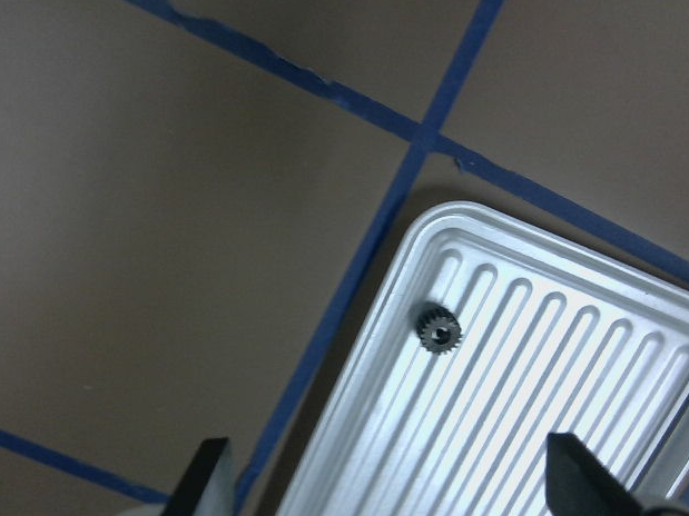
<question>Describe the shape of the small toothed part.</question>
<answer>It is round, with teeth around its edge and a hole in the middle.</answer>
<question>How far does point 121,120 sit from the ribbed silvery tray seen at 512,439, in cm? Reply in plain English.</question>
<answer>roughly 26.0 cm</answer>
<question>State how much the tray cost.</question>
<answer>The photo can't show what the tray cost, so I can't tell.</answer>
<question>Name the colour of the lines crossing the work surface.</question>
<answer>Dark blue</answer>
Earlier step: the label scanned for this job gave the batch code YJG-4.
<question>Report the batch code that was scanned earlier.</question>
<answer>The batch code scanned earlier was YJG-4.</answer>
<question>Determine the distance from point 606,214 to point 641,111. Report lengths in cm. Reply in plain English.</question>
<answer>That's roughly 5.1 cm.</answer>
